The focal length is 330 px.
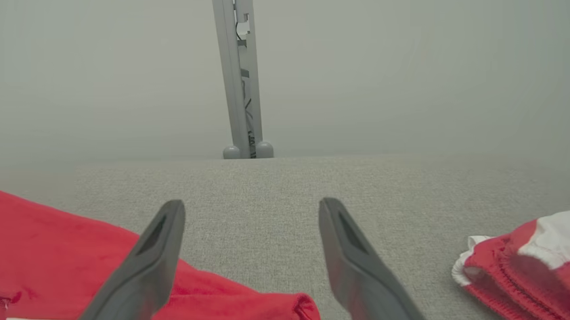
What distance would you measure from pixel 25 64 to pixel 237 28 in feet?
1.456

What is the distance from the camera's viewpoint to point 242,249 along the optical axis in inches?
10.82

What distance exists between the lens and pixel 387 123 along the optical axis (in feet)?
2.384

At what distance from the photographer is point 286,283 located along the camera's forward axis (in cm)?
24.4

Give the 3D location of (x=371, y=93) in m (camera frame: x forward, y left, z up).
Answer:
(0.694, -0.168, 0.131)

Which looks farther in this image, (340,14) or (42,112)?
(42,112)

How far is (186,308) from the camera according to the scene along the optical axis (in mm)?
180

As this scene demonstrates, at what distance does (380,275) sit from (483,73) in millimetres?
715

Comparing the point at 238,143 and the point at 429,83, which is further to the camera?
the point at 238,143

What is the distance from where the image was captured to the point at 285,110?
0.712 metres

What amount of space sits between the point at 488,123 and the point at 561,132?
0.500 feet

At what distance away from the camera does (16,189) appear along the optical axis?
1.232 feet

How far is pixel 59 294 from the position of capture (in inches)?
7.01

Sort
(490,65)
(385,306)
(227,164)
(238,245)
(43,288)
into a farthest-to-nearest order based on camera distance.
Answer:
(490,65) > (227,164) > (238,245) > (43,288) > (385,306)

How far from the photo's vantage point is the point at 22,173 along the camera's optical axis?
0.423 metres

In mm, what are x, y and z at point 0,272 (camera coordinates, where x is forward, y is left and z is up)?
(180, 173, -69)

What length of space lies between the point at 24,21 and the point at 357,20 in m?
0.627

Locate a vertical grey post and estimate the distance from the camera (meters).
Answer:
(225, 30), 0.626 meters
